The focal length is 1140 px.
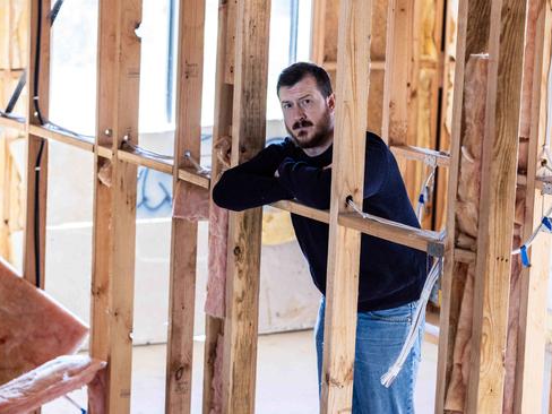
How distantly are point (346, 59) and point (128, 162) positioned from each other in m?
1.31

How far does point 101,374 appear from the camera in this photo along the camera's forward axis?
13.2ft

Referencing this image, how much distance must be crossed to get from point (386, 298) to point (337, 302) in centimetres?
53

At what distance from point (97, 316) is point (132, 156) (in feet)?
2.33

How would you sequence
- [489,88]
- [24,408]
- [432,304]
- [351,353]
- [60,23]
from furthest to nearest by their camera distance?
[432,304], [60,23], [24,408], [351,353], [489,88]

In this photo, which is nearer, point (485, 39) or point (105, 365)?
point (485, 39)

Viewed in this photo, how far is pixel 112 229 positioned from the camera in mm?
3874

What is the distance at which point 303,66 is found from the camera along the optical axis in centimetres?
318

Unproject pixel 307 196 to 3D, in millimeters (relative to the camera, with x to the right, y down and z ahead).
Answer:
(79, -27, 2893)

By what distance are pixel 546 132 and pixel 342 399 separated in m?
1.57

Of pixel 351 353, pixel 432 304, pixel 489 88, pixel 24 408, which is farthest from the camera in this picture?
pixel 432 304

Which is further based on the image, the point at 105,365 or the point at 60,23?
the point at 60,23

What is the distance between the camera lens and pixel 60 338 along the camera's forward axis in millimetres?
4373

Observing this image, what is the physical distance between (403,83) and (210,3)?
294cm

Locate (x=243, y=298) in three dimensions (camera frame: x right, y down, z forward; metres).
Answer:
(-0.09, 0.26, 3.28)

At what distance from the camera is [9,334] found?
14.5 ft

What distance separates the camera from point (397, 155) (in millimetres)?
4579

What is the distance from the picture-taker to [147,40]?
20.1 feet

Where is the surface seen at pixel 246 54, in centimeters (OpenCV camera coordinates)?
(-8, -42, 317)

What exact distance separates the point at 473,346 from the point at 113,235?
5.91ft

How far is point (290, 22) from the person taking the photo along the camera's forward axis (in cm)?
659

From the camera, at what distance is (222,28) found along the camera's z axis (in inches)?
131
